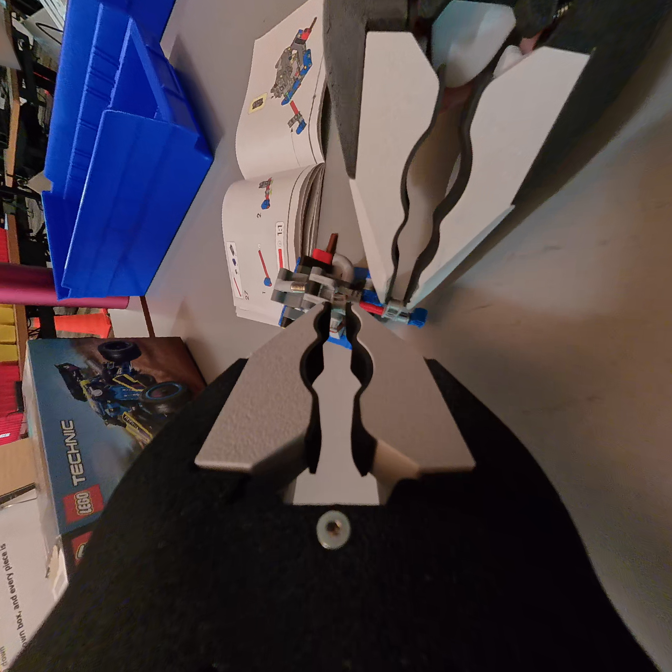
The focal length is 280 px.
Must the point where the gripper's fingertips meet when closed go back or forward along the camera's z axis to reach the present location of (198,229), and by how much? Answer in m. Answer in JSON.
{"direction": "forward", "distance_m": 0.199}

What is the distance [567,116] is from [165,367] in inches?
14.83

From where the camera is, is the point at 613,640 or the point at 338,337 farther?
the point at 338,337

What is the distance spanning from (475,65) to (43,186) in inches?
141.34

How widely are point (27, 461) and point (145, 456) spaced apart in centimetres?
35.6

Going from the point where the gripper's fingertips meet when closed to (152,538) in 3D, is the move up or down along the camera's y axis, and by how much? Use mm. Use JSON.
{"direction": "down", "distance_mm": 52}

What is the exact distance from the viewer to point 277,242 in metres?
0.230

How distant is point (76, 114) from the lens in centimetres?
38.7

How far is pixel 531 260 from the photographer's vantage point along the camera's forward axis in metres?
0.143

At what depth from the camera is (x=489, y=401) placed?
0.156 meters

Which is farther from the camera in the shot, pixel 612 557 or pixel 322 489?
pixel 322 489

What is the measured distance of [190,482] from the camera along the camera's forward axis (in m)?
0.061

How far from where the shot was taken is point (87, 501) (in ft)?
0.677

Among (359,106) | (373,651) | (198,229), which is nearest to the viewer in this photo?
(373,651)

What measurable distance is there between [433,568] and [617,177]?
17.1 centimetres

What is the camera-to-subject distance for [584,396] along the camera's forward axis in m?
0.132

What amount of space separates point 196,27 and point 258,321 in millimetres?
379

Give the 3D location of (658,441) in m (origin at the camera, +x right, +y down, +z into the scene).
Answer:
(0.135, 0.044, 0.118)

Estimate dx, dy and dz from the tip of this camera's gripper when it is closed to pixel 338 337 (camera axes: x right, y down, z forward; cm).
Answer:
(0.2, 1.5, 4.0)

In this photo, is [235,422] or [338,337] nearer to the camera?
[235,422]

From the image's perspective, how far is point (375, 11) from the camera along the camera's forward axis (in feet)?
0.273

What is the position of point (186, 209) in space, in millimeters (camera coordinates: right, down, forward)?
(-192, -164, 363)

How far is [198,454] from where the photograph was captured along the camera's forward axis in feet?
0.217

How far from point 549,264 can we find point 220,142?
0.347m

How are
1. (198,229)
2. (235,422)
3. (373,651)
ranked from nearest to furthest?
(373,651) < (235,422) < (198,229)

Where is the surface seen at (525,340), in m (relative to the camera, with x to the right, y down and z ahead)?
(0.098, 0.002, 0.146)

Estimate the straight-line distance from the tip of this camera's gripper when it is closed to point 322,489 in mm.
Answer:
164
